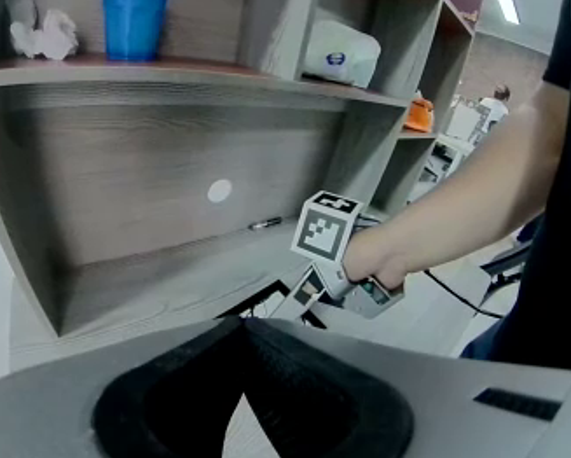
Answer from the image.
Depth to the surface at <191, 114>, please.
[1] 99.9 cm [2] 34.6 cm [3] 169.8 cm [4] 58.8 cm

2

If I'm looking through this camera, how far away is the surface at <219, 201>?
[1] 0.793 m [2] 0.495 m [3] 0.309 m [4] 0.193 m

2

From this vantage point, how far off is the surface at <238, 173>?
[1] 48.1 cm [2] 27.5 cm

1

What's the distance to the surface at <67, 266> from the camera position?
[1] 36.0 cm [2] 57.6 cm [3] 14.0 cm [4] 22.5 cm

1

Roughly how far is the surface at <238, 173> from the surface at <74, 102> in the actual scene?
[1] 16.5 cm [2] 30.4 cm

2

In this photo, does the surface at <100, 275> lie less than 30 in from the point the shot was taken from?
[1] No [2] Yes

2

